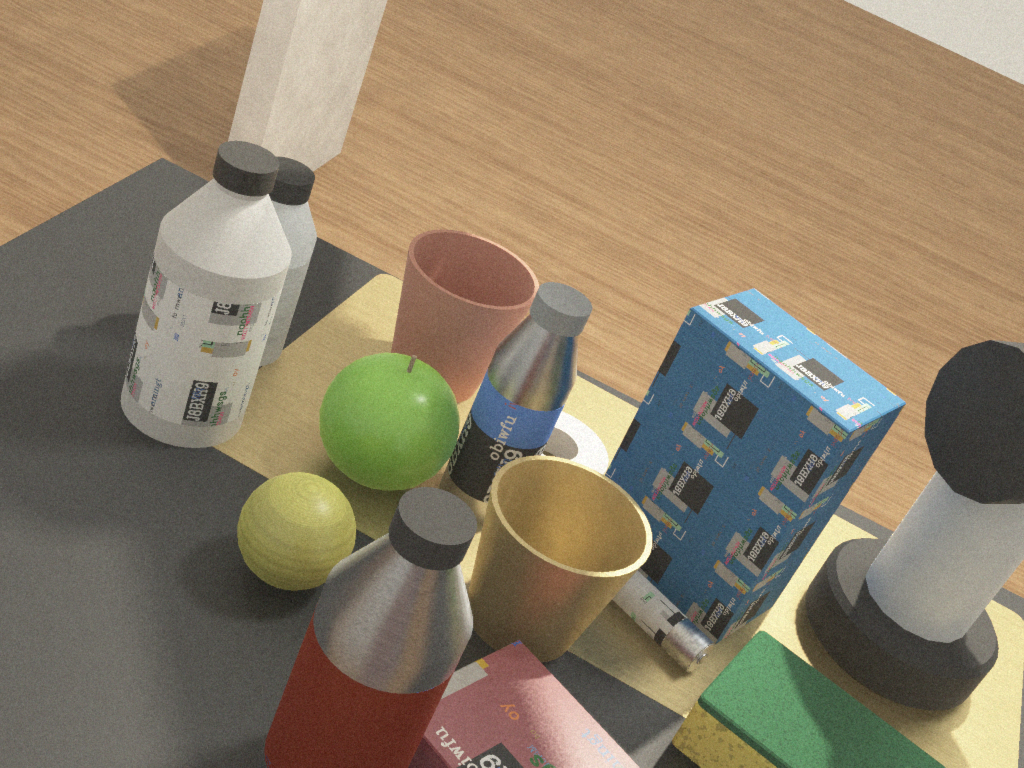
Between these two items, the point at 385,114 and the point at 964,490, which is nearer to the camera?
the point at 964,490

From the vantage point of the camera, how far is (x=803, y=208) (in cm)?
304.4

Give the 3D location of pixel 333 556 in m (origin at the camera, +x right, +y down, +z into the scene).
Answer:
(-0.084, 0.081, 0.615)

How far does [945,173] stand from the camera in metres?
3.622

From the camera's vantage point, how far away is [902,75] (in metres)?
4.284

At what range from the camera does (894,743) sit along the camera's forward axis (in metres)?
0.646

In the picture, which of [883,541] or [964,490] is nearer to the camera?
[964,490]

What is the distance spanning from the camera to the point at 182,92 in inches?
95.41

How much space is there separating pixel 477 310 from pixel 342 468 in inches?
4.96

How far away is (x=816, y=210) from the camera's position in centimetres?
306.2

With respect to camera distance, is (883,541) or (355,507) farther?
(883,541)

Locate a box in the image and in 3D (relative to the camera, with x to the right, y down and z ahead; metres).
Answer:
[745, 456], at (0.121, 0.037, 0.675)

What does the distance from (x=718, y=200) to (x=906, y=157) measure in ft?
3.200

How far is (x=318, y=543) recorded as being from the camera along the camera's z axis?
1.994ft

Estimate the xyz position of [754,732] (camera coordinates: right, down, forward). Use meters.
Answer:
(0.115, 0.165, 0.618)

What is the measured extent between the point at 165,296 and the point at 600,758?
306mm

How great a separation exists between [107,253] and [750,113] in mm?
2854

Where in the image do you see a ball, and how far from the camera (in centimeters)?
(296, 530), 60.5 centimeters

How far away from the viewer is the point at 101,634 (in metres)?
0.579
